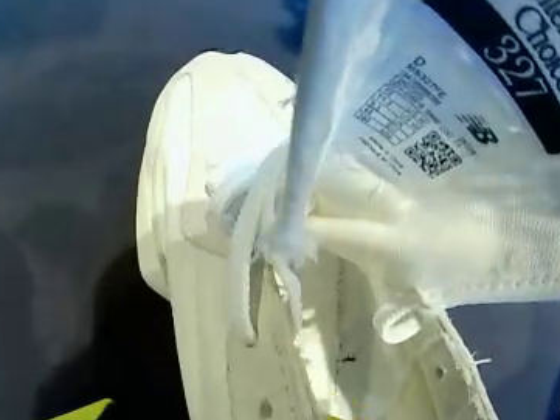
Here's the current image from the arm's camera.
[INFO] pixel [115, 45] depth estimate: 20 centimetres.
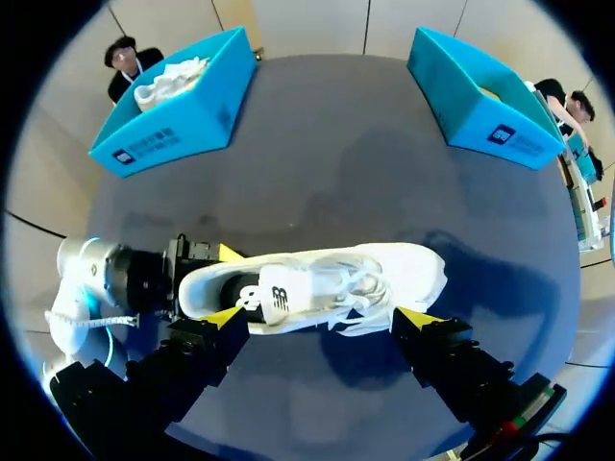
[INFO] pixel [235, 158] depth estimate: 31 centimetres.
